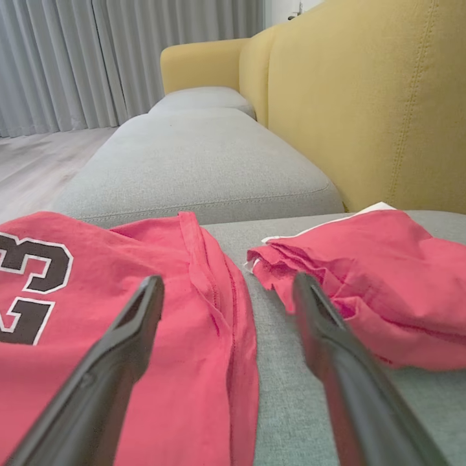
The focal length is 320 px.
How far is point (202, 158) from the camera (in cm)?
65.9
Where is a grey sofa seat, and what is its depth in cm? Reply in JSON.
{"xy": [195, 160], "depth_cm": 64.7}
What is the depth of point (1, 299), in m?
0.227
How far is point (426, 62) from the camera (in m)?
0.412
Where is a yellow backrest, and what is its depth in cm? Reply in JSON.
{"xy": [432, 89], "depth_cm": 42.2}
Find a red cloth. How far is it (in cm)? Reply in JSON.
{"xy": [428, 298], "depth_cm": 16.8}
